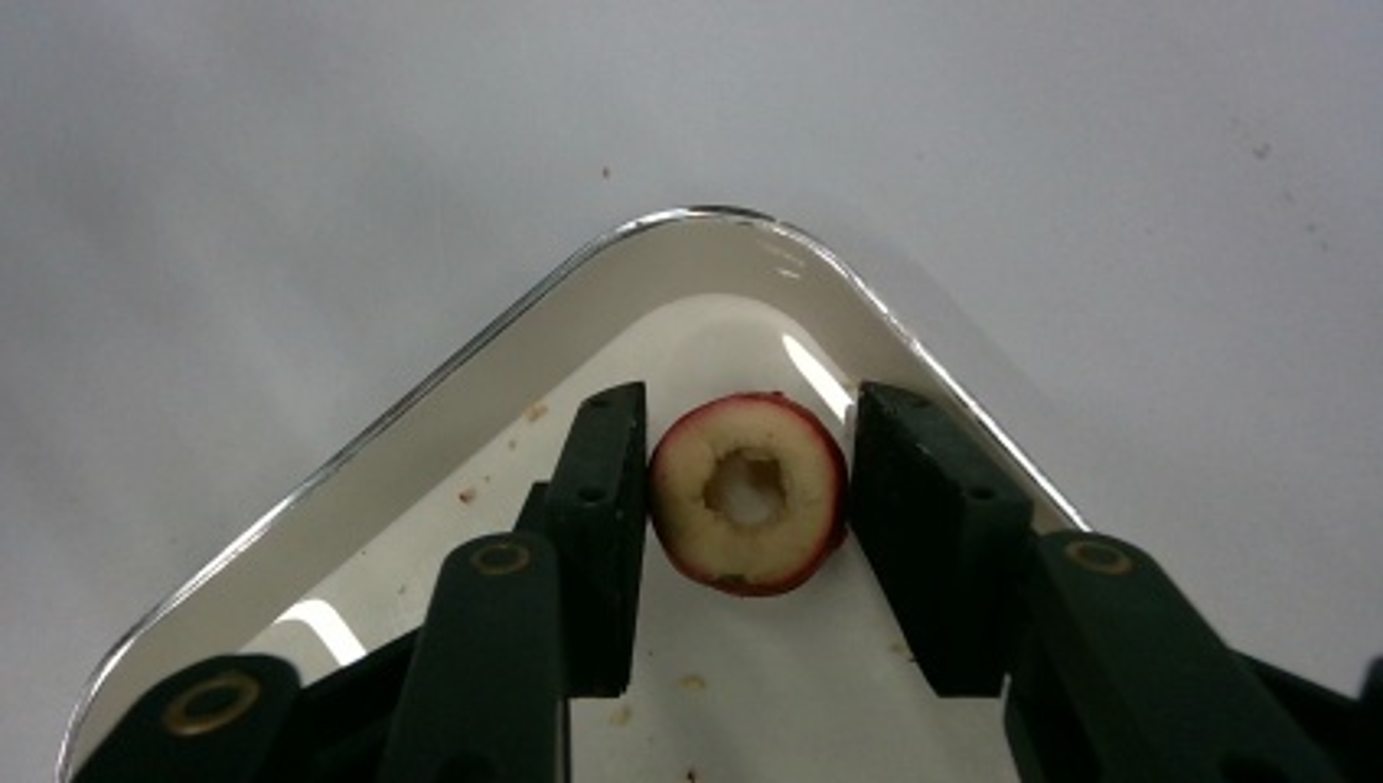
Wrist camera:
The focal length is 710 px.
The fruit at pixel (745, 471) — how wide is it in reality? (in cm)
2.3 centimeters
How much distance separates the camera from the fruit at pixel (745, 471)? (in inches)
3.4 inches
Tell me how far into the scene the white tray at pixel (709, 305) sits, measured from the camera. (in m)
0.122 meters
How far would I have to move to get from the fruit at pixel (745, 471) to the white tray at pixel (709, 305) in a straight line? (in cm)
4.3 centimeters
